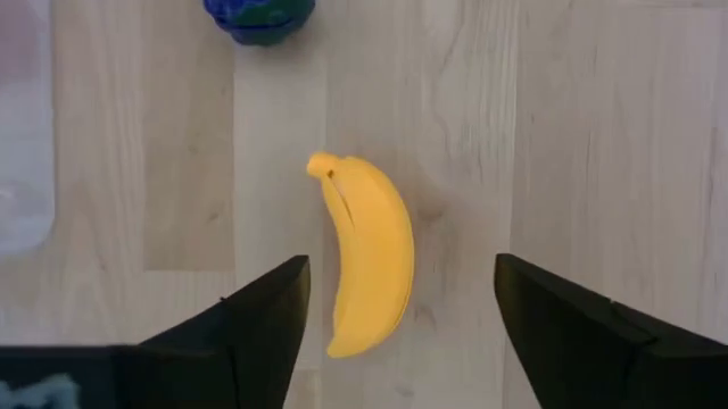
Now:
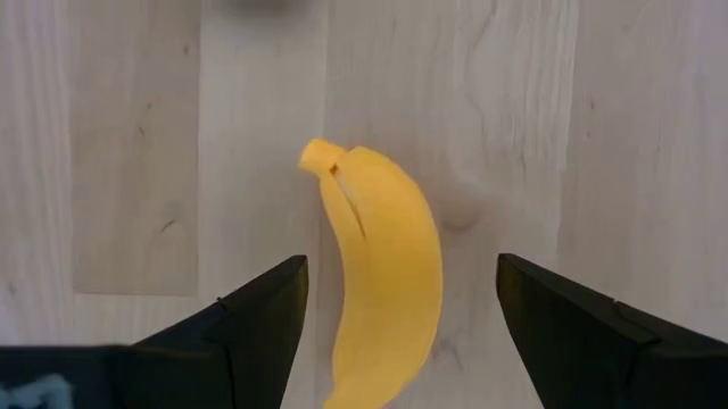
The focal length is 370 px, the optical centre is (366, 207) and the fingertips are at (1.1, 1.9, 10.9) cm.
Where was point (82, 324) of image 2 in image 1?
[150, 293]
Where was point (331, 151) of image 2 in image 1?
[329, 160]
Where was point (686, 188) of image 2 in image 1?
[614, 185]
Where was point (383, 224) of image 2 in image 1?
[367, 217]
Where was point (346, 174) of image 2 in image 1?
[340, 177]
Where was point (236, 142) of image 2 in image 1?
[260, 155]
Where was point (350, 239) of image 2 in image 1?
[344, 228]
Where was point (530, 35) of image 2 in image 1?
[480, 67]
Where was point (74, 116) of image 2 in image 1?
[146, 141]
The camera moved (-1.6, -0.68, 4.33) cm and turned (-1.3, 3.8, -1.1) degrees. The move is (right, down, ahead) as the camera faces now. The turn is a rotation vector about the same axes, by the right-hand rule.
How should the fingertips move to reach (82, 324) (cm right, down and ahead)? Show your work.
In image 1: (150, 293)
Lens distortion: small
With the camera's turn undone = (150, 293) rotated by (1.3, -3.8, 1.1) degrees = (115, 283)
Shift in y = 283 - 324 = -41 px
Pixels from centre = 283 - 207 = 76 px
Depth = (focal length × move down - pixels from centre × move ahead) / shift = (370 × (-0.68) - 76 × 4.33) / (-41) = (-251.6 - 329.08) / (-41) = -580.68 / (-41) = 14.2 cm
Right of the camera = (x - centre x) × depth / focal length = (82 - 366) × 14.2 / 370 = -10.9 cm
Down from the camera = (y - centre y) × depth / focal length = (324 - 207) × 14.2 / 370 = 4.5 cm
From the fingertips = (right, down, depth) - fingertips = (-10.9, 4.5, 14.2) - (1.1, 1.9, 10.9) = (-12.0, 2.6, 3.3) cm
Would closing now pinch that exact spot? no
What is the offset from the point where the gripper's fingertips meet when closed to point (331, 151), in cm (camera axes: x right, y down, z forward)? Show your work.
In image 1: (329, 160)
Lens distortion: small
With the camera's turn undone = (329, 160) rotated by (1.3, -3.8, 1.1) degrees = (305, 150)
Shift in x = 305 - 331 = -26 px
Pixels from centre = 305 - 366 = -61 px
Depth = (focal length × move right - pixels from centre × move ahead) / shift = (370 × (-1.6) - (-61) × 4.33) / (-26) = (-592 - (-264.13)) / (-26) = -327.87 / (-26) = 12.6 cm
Right of the camera = (x - centre x) × depth / focal length = (331 - 366) × 12.6 / 370 = -1.2 cm
Down from the camera = (y - centre y) × depth / focal length = (151 - 207) × 12.6 / 370 = -1.9 cm
From the fingertips = (right, down, depth) - fingertips = (-1.2, -1.9, 12.6) - (1.1, 1.9, 10.9) = (-2.3, -3.8, 1.7) cm
Would closing now pinch that exact spot? no
